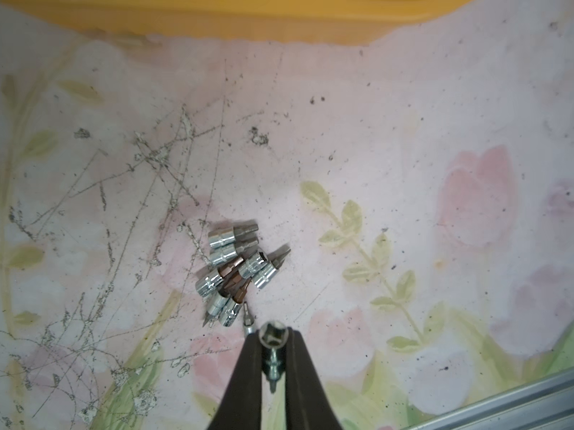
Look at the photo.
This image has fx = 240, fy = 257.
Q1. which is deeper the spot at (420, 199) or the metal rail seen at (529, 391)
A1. Given the spot at (420, 199) and the metal rail seen at (529, 391), the farther one from the lens is the metal rail seen at (529, 391).

